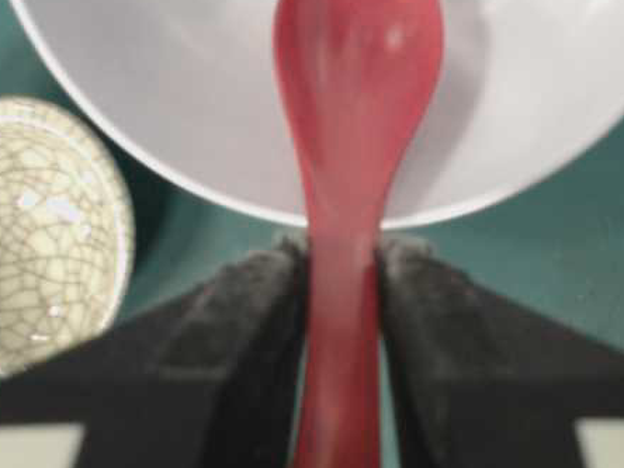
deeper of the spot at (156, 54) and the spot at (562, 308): spot at (562, 308)
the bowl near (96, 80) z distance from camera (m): 0.207
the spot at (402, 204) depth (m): 0.204
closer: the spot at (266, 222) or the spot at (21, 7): spot at (21, 7)
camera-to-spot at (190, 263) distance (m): 0.286
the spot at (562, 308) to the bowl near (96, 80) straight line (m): 0.147
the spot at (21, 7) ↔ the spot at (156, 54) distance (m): 0.033
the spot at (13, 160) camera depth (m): 0.277
